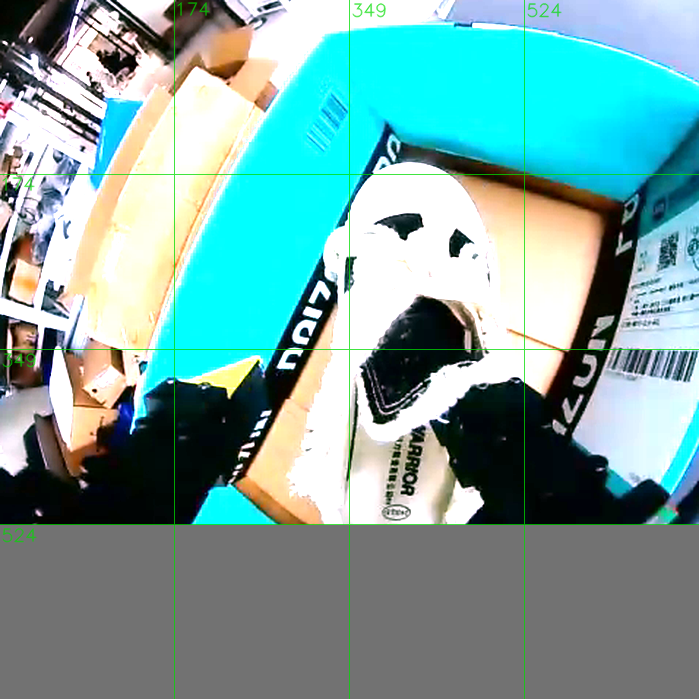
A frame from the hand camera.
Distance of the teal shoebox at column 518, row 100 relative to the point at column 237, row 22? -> 132.4 inches
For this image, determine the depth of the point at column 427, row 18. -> 21.4 inches
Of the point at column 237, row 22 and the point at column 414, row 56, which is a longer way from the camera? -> The point at column 237, row 22
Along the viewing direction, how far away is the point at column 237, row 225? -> 5.9 inches
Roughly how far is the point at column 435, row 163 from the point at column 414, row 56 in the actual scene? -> 4.5 inches
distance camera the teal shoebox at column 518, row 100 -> 5.1 inches
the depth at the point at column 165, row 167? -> 15.4 inches
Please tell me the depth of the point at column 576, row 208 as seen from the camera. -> 7.3 inches
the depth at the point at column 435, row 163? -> 9.4 inches
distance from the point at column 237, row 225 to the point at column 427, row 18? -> 28.5 inches
